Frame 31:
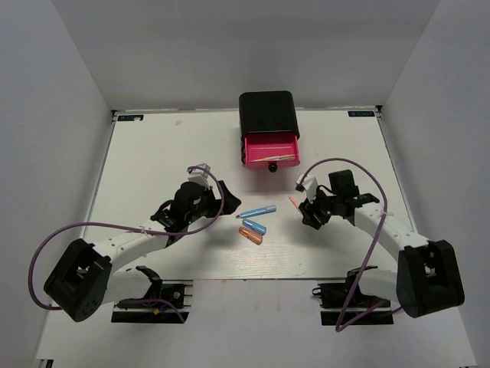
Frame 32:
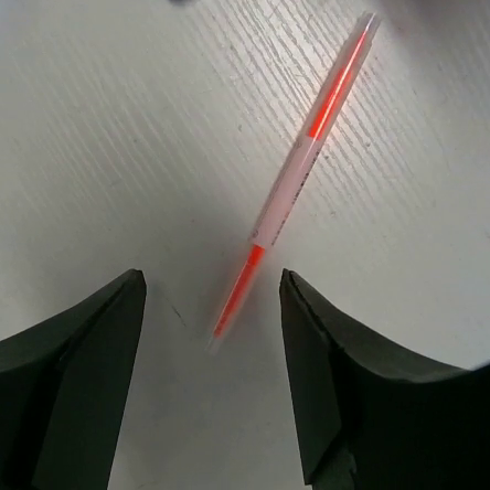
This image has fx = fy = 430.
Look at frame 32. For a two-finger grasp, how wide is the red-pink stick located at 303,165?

Approximately 0.4 inches

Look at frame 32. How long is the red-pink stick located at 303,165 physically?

Approximately 5.7 inches

